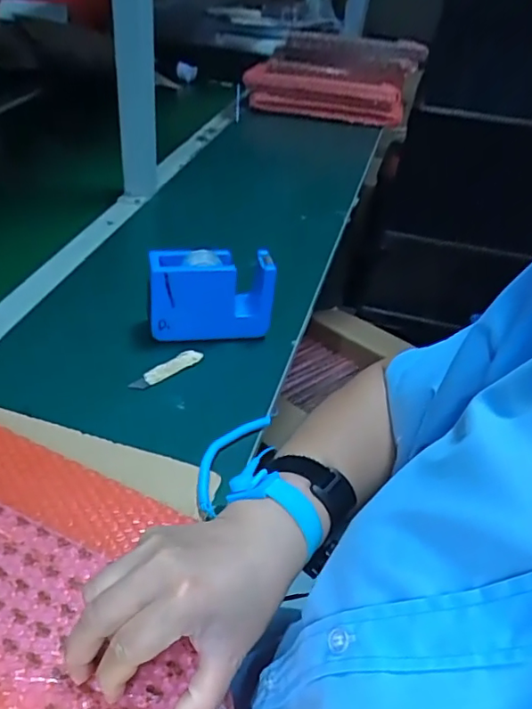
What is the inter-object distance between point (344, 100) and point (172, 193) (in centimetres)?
55.0

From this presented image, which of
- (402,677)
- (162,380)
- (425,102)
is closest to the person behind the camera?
(402,677)

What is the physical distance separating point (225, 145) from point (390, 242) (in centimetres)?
67.6

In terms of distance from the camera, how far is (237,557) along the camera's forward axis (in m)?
0.284

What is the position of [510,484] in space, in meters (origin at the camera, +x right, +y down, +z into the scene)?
(0.103, 0.059, 0.242)

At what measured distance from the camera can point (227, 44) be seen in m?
1.731

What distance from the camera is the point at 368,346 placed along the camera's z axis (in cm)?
170.8

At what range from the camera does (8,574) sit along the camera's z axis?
32.3 cm

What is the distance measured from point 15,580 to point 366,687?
237 mm

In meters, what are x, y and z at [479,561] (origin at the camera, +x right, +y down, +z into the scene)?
(0.087, 0.086, 0.221)

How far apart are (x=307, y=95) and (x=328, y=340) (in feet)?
1.902

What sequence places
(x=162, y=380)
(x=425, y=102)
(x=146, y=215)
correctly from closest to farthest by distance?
(x=162, y=380), (x=146, y=215), (x=425, y=102)

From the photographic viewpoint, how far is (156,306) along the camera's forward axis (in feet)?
1.938

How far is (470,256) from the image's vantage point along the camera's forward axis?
1.740 metres

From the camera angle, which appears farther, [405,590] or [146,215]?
[146,215]

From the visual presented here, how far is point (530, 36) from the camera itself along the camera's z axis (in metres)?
1.573

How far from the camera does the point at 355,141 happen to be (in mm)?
1355

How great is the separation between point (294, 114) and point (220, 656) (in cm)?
129.0

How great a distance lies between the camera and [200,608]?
25.2cm

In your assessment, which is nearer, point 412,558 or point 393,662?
point 393,662

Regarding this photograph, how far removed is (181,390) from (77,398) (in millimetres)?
102

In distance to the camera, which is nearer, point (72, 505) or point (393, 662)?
point (393, 662)

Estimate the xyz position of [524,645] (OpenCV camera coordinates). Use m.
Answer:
(0.093, 0.105, 0.188)
